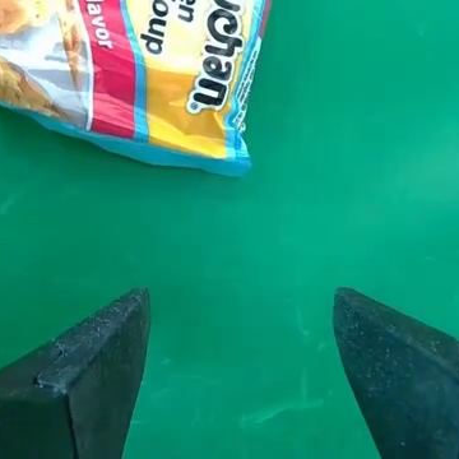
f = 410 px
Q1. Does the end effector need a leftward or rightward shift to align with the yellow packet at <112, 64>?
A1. left

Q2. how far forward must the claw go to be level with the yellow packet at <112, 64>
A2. around 6 cm

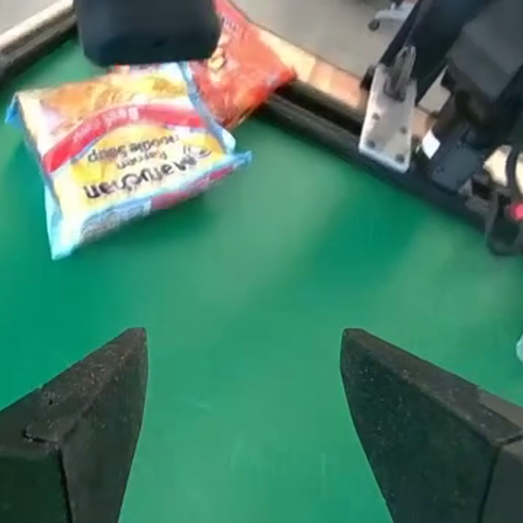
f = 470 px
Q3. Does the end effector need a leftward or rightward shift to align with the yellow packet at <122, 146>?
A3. left

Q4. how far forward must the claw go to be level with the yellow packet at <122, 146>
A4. around 22 cm

